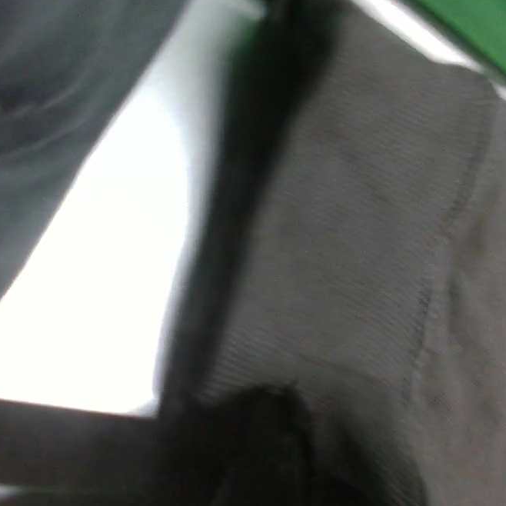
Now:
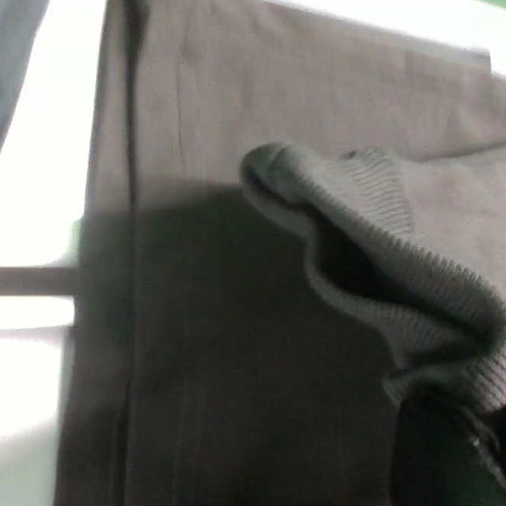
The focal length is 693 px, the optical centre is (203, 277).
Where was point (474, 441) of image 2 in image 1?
on the gripper
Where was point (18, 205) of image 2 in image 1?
[52, 339]
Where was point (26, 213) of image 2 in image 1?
[62, 354]
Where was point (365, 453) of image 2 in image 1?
out of view
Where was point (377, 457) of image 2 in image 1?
out of view
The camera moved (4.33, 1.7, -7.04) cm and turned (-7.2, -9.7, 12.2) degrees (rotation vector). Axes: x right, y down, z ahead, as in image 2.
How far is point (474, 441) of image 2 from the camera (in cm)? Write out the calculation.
Match in image 1: it moves with the camera, so can't triangulate
Depth ~ 9.9 cm
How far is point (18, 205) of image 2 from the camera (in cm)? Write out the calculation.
Match in image 1: (52, 339)
Lens distortion: small
With the camera's turn undone = (52, 339) rotated by (7.2, 9.7, -12.2) degrees = (178, 269)
Shift in x = 178 - 18 = 160 px
Pixels from centre = 178 - 203 = -25 px
Depth = (focal length * move right - pixels from centre * move ahead) / shift = (693 * 4.33 - (-25) * (-7.04)) / 160 = (3000.69 - 176) / 160 = 2824.69 / 160 = 17.7 cm
